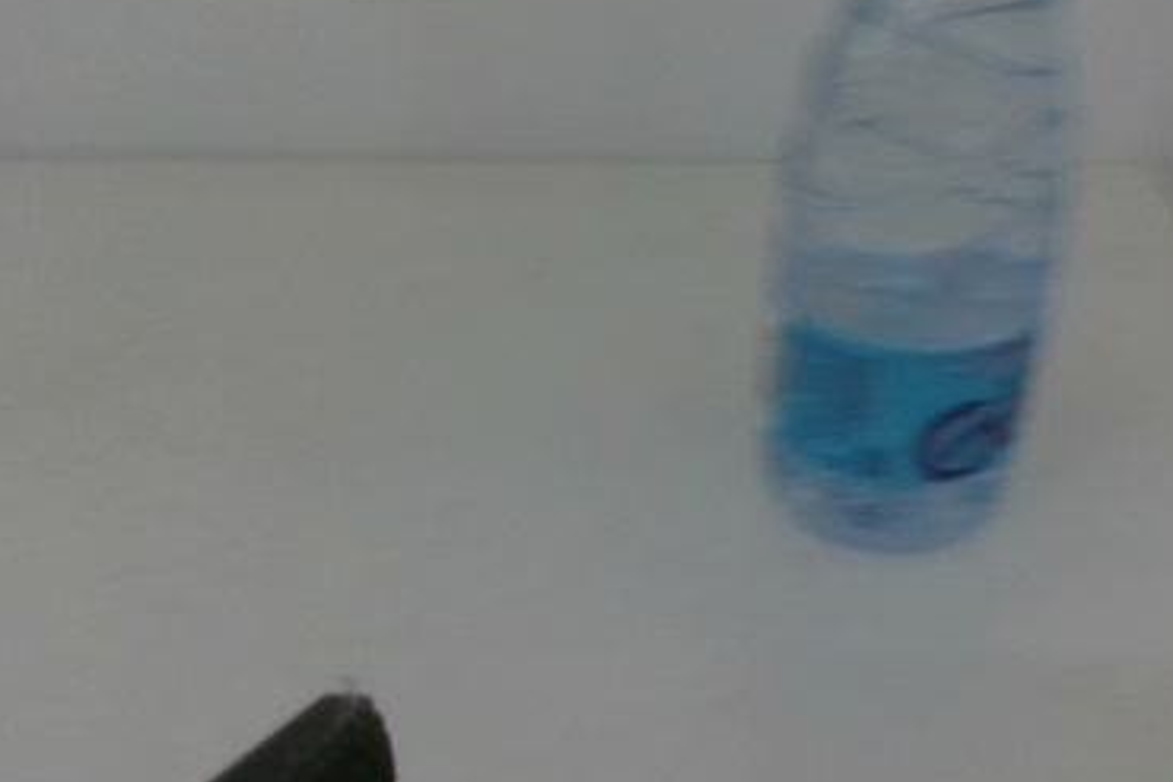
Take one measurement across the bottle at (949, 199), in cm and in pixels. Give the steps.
Real size ≈ 6.1 cm
Opposite edges: (781, 184), (1059, 210)
Size in pixels = sqrt((1059 - 781)^2 + (210 - 184)^2) = 279 px
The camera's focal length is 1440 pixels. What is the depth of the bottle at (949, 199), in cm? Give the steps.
Depth = focal length * real size / size in pixels = 1440 * 6.1 / 279 = 31.5 cm
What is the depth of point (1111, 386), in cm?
43.0
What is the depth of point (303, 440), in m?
0.385
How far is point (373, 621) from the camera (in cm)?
32.8
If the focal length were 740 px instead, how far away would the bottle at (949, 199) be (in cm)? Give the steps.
Depth = focal length * real size / size in pixels = 740 * 6.1 / 279 = 16.2 cm
